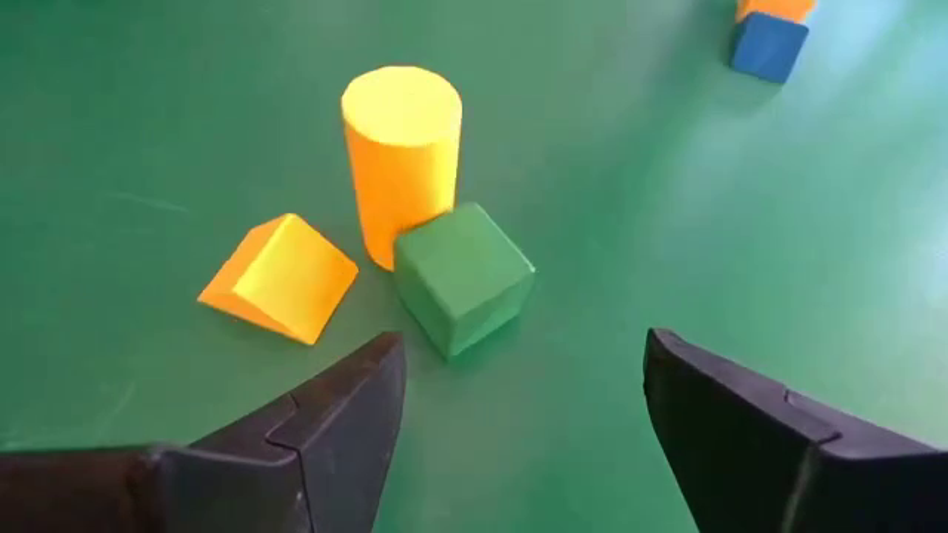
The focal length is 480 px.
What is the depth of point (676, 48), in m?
0.25
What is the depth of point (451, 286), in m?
0.12
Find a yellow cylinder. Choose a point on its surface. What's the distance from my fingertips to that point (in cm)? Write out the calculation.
Where the fingertips would meet: at (530, 348), depth ≈ 10.9 cm
Yellow cylinder: at (399, 159), depth ≈ 11.4 cm
Ahead = object depth − fingertip depth = 11.4 − 10.9 = 0.5 cm
Right of the fingertips ≈ -3.1 cm
Down from the fingertips ≈ -4.4 cm
Distance = √(ahead² + right² + down²) = √(0.5² + (-3.1)² + (-4.4)²) = 5.4 cm
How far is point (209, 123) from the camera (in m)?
0.19
